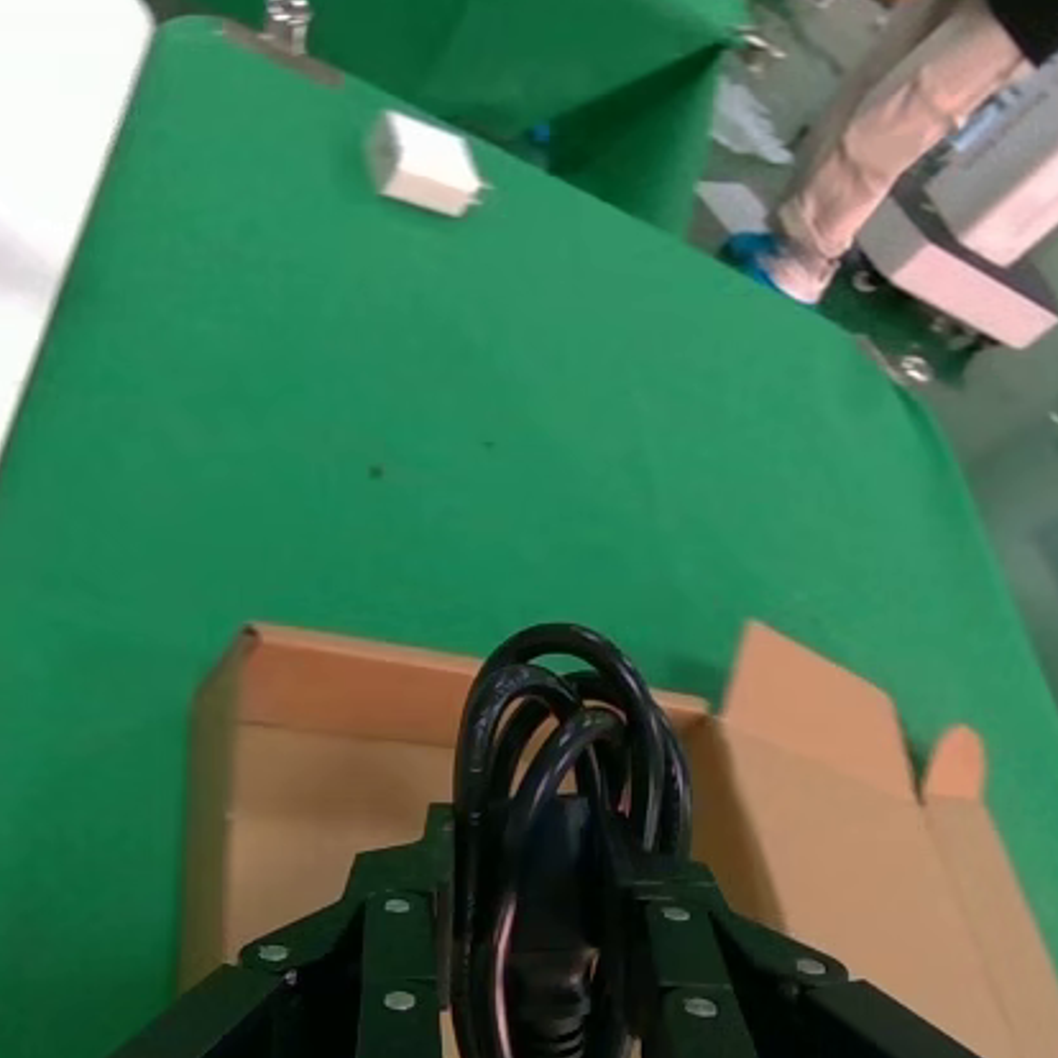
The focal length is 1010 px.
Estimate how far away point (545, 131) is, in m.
1.302
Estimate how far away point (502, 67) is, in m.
1.103
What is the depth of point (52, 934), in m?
0.260
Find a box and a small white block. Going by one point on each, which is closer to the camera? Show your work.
Box: pixel (323, 732), depth ≈ 32.6 cm
Small white block: pixel (420, 162), depth ≈ 55.0 cm
Comparison: 32.6 < 55.0
Answer: box
